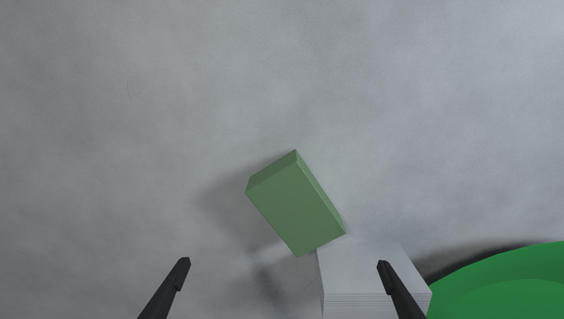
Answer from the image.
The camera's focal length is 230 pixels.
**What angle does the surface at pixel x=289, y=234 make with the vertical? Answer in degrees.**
90

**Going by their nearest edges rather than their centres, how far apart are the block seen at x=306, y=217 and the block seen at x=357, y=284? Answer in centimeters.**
1.4

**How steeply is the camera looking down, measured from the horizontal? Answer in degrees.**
70

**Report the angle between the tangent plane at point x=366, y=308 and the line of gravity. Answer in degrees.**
90

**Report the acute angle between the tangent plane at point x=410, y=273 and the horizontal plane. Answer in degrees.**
90

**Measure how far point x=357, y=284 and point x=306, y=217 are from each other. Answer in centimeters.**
5.1

